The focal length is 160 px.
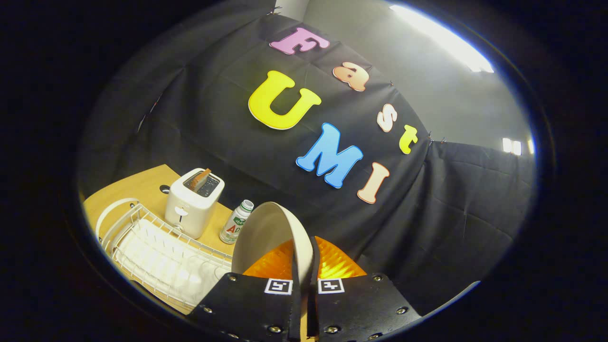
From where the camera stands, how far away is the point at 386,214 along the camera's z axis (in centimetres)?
103.7

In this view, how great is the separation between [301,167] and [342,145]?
0.268 meters

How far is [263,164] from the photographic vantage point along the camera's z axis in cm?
70.1

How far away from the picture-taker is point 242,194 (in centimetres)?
70.4

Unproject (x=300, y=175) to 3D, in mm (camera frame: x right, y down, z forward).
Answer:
(-40, -7, 779)

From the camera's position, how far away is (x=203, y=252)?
30.0 centimetres

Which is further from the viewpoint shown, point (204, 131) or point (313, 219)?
point (313, 219)

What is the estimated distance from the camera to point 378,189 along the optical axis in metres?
0.972

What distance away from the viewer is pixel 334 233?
935mm

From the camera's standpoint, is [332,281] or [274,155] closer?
[332,281]

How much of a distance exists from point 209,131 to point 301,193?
576 mm

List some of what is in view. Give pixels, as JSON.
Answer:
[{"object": "plate", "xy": [266, 235]}, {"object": "dish rack", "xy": [162, 256]}]

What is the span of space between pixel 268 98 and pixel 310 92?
221 mm

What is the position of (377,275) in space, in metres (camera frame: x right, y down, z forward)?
(0.039, 0.063, 0.064)

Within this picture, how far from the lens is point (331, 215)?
0.900 meters

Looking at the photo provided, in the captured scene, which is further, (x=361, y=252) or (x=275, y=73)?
(x=361, y=252)

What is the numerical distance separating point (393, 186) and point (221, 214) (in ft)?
3.505

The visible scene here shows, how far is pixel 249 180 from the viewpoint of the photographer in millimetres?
697
